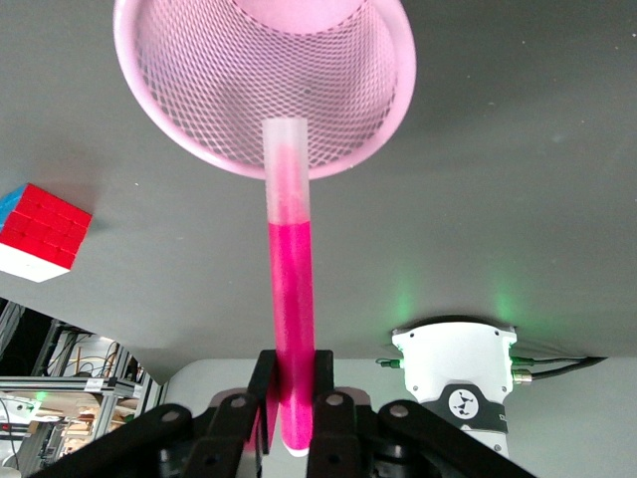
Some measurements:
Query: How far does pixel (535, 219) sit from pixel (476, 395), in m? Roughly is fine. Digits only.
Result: 0.29
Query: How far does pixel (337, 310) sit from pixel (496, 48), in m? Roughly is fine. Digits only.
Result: 0.41
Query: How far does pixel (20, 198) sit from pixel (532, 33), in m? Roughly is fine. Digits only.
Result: 0.39
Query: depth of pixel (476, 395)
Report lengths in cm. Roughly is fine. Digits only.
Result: 51
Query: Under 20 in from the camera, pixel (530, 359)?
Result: Nope.
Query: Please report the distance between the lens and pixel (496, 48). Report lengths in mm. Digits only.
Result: 203
